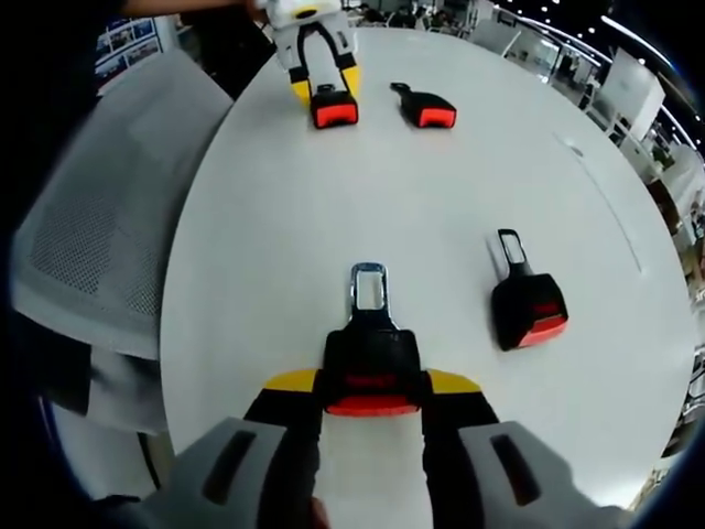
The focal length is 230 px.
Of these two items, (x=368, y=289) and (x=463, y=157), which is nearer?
(x=368, y=289)

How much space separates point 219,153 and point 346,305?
250 millimetres

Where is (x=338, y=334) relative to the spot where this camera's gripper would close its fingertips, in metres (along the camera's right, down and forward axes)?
(-0.016, -0.026, -0.001)

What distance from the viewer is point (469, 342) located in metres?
0.133

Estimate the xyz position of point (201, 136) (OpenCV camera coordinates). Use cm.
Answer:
(-24.1, -20.1, 24.6)

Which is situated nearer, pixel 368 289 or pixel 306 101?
pixel 368 289

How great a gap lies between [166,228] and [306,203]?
172mm

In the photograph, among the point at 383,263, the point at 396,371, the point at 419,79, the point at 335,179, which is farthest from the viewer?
the point at 419,79

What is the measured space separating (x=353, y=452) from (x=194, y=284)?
168 millimetres

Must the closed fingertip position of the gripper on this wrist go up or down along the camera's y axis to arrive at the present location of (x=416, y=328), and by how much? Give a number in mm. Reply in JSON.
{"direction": "up", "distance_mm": 25}

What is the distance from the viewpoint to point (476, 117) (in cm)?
25.2

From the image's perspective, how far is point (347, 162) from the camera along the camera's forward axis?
0.202 meters

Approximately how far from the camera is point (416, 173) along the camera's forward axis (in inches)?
7.65

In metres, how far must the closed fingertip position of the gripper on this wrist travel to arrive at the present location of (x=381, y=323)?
0.033

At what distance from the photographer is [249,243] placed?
16.7 centimetres

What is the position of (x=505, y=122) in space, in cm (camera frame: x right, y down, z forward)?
(22.1, -22.5, 25.4)

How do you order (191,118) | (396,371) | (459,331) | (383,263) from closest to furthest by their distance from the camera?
(396,371), (459,331), (383,263), (191,118)

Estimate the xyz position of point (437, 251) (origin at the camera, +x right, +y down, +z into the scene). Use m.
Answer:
(0.055, -0.013, 0.160)

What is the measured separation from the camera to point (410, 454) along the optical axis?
0.344ft

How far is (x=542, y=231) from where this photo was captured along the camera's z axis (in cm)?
16.8

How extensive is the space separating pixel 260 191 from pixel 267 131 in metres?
0.113

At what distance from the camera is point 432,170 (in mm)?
196

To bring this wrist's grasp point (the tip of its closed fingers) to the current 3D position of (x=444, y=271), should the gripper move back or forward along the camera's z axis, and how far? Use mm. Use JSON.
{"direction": "forward", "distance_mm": 28}

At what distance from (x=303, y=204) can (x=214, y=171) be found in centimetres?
13.8

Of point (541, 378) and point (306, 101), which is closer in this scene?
point (541, 378)

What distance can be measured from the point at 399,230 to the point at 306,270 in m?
0.072

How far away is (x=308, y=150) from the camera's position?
0.697ft
